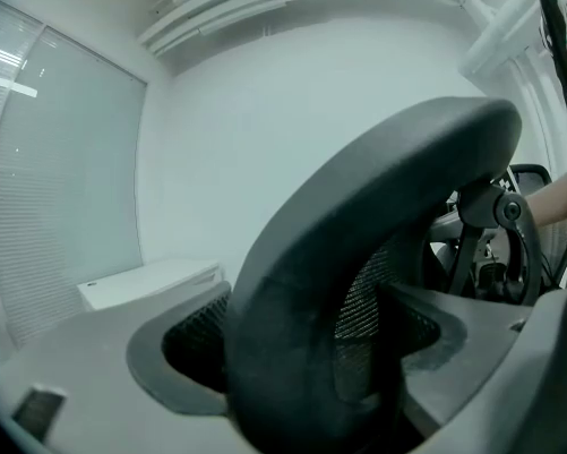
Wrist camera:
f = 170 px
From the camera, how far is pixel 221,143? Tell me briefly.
Pixel 221,143 is at a depth of 1.197 m.
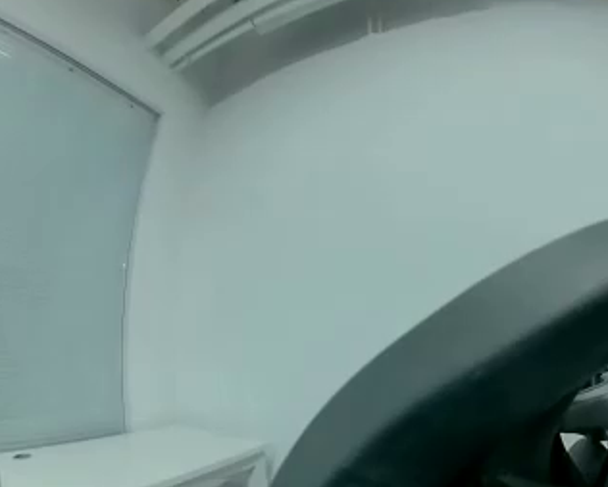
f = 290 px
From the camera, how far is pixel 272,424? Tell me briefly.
Pixel 272,424 is at a depth of 0.988 m.
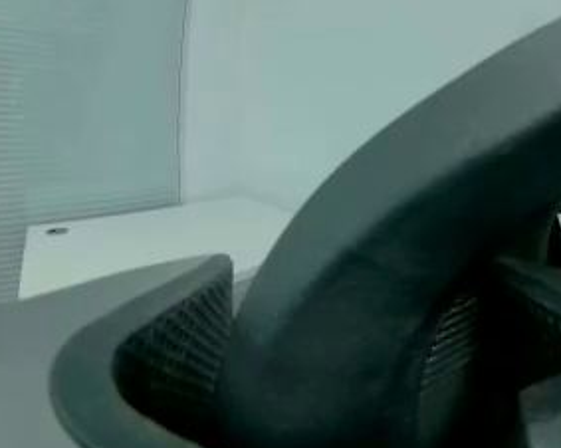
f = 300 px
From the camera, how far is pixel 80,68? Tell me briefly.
Pixel 80,68 is at a depth of 0.875 m.
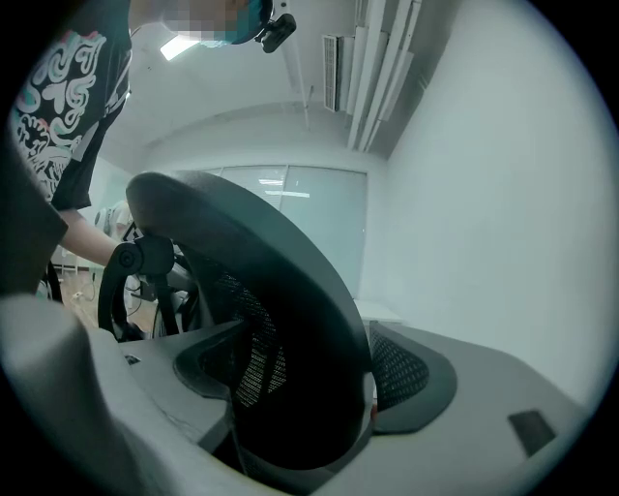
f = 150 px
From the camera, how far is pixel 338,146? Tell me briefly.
Pixel 338,146 is at a depth of 1.814 m.
